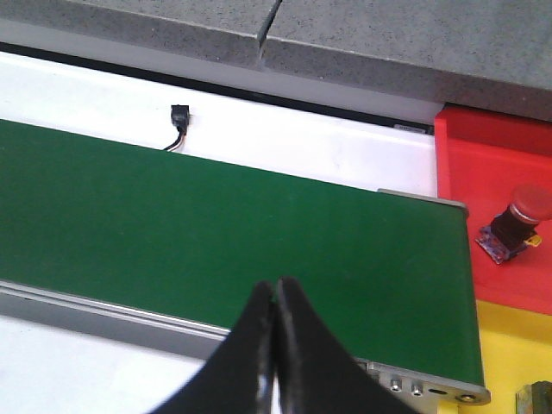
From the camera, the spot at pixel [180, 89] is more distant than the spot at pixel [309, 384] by 19.1 inches.
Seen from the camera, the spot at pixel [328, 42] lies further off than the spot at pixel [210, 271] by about 6.2 inches.
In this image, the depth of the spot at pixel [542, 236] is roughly 17.2 inches.
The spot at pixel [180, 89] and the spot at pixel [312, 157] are 7.9 inches apart.
